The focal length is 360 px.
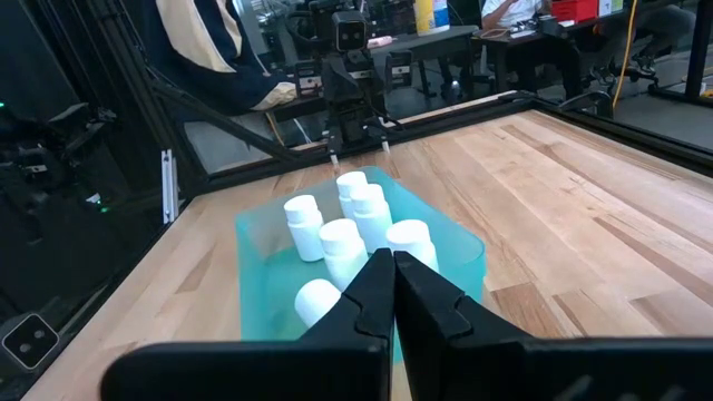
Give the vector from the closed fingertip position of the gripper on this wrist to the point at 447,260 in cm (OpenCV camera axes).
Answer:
(6.0, 3.0, 19.2)

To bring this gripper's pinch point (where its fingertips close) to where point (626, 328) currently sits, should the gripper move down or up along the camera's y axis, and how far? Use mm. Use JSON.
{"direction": "down", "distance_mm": 70}

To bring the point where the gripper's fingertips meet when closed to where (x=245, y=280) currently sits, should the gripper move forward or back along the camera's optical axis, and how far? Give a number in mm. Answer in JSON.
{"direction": "forward", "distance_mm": 203}

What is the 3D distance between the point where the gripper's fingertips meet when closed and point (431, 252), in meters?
0.19

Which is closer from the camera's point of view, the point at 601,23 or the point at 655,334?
the point at 655,334

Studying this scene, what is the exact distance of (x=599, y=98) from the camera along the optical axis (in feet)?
2.00

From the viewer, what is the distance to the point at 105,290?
473mm

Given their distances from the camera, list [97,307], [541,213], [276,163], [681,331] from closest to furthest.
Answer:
1. [681,331]
2. [541,213]
3. [97,307]
4. [276,163]

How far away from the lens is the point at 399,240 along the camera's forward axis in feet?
0.95

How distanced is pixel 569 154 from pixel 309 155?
1.578 feet

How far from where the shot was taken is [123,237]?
2.413 feet

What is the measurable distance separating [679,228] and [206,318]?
46.6cm

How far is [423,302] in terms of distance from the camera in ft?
0.23

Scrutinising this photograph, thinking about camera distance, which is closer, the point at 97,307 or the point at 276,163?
the point at 97,307

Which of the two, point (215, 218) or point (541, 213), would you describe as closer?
point (541, 213)

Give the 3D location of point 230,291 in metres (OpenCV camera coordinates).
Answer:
(-0.152, 0.102, 0.408)

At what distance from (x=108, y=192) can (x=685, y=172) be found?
1029mm

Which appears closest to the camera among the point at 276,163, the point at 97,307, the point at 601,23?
the point at 97,307

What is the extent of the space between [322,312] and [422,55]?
1.06m

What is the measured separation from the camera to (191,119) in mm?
769

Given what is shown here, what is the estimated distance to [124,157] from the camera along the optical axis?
2.839 ft

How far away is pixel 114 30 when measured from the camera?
61.2 centimetres

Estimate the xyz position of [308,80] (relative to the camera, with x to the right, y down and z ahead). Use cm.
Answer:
(-8.3, -18.0, 53.3)

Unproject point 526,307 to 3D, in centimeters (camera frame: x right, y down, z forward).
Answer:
(13.1, 8.5, 28.6)

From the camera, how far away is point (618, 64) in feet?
9.25

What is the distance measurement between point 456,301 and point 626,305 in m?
0.27

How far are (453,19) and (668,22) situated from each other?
2.75 metres
